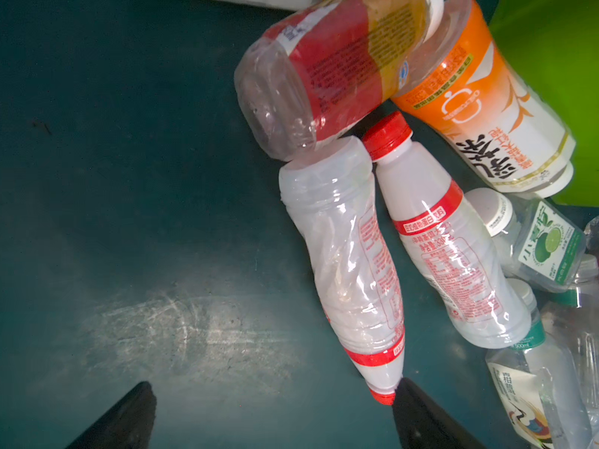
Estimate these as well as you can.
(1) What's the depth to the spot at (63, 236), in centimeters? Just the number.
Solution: 12.7
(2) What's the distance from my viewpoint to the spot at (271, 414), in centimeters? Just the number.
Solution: 19.7
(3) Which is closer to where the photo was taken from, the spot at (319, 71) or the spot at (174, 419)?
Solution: spot at (319, 71)
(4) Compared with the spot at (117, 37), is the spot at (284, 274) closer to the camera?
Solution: no
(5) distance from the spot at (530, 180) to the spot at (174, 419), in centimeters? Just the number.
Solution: 31.6
